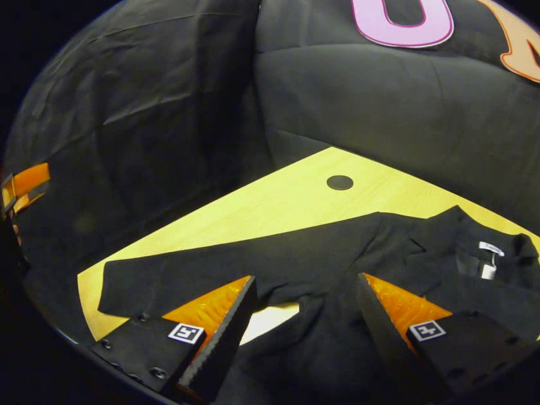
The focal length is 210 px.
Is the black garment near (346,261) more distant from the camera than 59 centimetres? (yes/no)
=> No
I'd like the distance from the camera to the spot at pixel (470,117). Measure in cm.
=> 24.8 centimetres
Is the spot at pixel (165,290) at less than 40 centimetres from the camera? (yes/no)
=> Yes
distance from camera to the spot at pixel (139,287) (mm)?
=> 262 millimetres
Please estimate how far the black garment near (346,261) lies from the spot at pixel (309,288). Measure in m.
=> 0.067 metres
